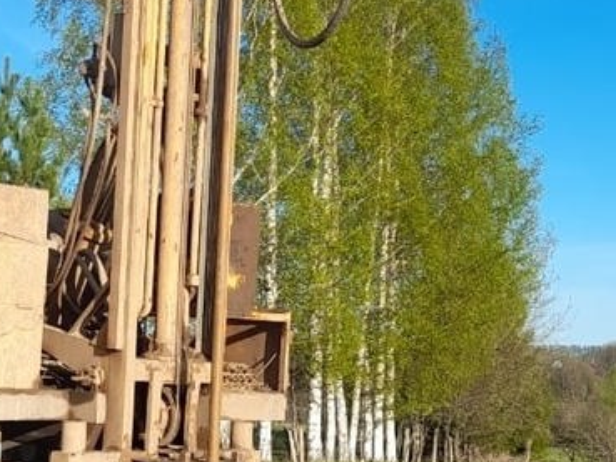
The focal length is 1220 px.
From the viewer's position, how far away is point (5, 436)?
6250 mm

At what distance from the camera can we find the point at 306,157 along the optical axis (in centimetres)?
1659

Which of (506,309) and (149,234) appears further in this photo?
(506,309)

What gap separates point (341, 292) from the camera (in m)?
16.3

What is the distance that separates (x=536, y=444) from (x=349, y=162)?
7916 millimetres

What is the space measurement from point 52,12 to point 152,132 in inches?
491

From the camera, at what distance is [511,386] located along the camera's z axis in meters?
20.8

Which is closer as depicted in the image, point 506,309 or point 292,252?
point 292,252

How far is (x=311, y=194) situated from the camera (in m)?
16.0

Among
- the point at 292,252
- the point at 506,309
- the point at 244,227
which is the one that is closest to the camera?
the point at 244,227

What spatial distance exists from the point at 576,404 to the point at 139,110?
16.8 metres

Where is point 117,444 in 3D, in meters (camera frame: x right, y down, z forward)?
(-0.93, 1.05, 5.91)

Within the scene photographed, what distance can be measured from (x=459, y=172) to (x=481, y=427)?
4.74m

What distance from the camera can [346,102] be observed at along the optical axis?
16.9 m

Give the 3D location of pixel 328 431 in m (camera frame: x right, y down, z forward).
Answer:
(0.29, 2.93, 17.94)

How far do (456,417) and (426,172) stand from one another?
451cm

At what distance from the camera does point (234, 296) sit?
22.8 ft

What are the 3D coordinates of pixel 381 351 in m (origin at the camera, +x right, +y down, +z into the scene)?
(1.04, 1.72, 17.69)

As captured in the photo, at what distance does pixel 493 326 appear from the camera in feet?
63.1

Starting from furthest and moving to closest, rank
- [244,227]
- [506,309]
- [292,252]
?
1. [506,309]
2. [292,252]
3. [244,227]

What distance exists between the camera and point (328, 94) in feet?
54.8

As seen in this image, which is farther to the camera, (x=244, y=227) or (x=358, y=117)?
(x=358, y=117)

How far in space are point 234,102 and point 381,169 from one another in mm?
11206
